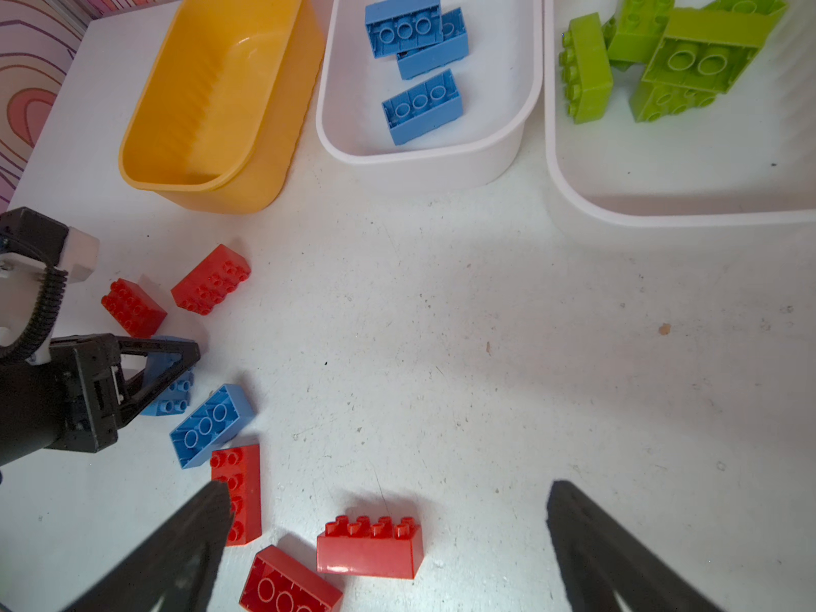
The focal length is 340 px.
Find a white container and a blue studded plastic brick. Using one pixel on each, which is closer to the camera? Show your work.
White container: pixel (460, 156), depth: about 22.8 cm
Blue studded plastic brick: pixel (426, 107), depth: about 29.4 cm
Depths: 22.8 < 29.4
Closer to the camera: white container
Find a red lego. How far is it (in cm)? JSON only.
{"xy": [222, 271], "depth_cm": 31.2}
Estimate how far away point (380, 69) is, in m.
0.343
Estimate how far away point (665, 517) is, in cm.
19.8
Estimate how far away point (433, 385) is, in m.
0.255
